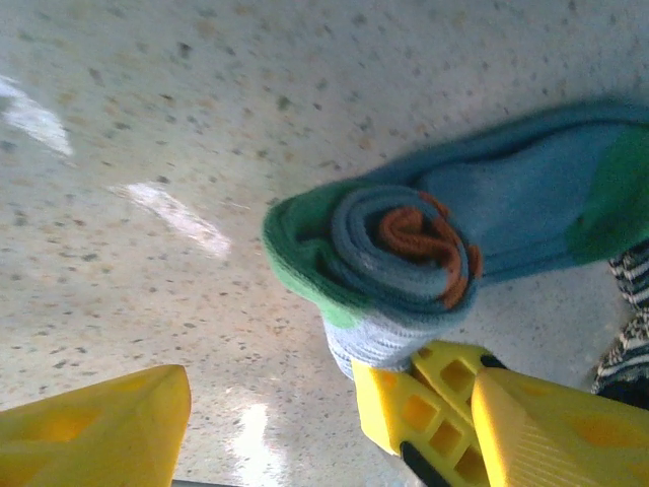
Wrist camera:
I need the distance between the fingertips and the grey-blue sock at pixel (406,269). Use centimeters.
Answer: 3.5
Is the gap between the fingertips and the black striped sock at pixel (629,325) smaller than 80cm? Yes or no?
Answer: Yes
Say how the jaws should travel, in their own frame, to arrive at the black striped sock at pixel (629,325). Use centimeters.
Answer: right by 24.0, down by 12.8 and forward by 18.6
